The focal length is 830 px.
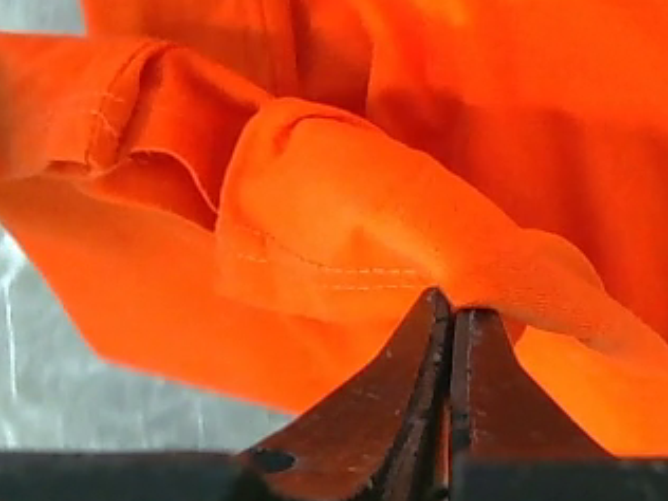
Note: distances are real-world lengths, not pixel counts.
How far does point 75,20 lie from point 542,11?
175 millimetres

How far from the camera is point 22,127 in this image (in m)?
0.228

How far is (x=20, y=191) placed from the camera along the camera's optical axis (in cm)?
25.0

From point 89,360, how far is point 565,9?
0.825ft

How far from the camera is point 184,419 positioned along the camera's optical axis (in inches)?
13.80

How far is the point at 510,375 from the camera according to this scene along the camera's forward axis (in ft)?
0.328

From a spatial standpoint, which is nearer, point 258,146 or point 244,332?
point 258,146

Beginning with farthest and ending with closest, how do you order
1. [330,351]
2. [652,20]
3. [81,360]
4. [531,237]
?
[81,360]
[330,351]
[652,20]
[531,237]

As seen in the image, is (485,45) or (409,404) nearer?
(409,404)

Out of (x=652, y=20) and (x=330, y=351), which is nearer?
(x=652, y=20)

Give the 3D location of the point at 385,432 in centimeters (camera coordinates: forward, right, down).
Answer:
(8.5, 0.5, 1.8)

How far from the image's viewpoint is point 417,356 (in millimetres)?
109

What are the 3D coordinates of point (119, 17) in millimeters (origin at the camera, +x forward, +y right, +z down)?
(280, -68, -75)

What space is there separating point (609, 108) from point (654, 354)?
0.221 feet

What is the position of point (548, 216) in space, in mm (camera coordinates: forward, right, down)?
(223, 59, -9)

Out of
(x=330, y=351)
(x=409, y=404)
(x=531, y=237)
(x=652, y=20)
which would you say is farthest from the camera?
(x=330, y=351)

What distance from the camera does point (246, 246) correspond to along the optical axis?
0.201m

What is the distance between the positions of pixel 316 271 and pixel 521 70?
0.260 ft

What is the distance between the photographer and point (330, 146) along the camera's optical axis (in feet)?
0.627

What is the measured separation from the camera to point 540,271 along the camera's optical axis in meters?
0.149

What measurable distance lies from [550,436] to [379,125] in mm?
165

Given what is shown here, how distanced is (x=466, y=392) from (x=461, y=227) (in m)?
0.069

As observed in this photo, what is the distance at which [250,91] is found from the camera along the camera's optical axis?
8.65 inches
